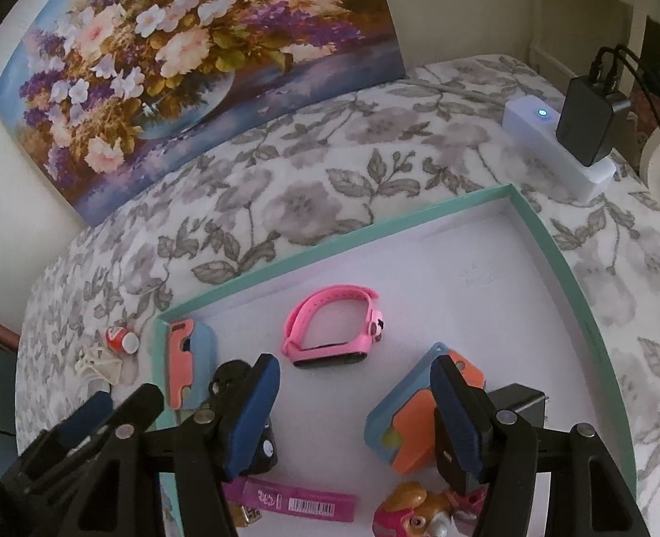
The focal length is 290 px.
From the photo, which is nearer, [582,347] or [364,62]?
[582,347]

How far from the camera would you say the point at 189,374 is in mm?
189

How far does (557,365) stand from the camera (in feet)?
0.430

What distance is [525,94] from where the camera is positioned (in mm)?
244

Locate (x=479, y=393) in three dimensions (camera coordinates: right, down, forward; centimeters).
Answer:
(4.6, 3.9, 7.6)

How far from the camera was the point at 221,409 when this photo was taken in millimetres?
75

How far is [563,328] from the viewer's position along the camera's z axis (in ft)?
0.456

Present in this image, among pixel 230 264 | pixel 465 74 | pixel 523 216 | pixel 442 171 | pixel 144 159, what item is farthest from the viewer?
pixel 144 159

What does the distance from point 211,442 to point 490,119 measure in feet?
1.080

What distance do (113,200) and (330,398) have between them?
0.486 meters

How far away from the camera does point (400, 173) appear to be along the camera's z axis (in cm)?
23.6

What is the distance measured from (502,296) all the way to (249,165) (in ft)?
0.931

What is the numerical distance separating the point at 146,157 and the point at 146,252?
0.530ft

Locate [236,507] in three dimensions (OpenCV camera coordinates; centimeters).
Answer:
(-6.4, 15.1, 13.3)

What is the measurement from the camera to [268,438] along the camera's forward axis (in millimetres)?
152

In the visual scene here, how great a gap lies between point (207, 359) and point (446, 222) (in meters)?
0.199

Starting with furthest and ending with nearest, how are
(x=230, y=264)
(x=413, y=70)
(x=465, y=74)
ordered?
(x=413, y=70) → (x=465, y=74) → (x=230, y=264)

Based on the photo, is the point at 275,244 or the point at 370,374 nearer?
the point at 370,374

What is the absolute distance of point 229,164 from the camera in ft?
1.073

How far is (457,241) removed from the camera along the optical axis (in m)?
0.189

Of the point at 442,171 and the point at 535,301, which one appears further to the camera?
the point at 442,171

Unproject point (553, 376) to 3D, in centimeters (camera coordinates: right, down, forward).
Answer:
(13.4, 6.5, 12.9)

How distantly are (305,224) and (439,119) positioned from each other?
17.4cm
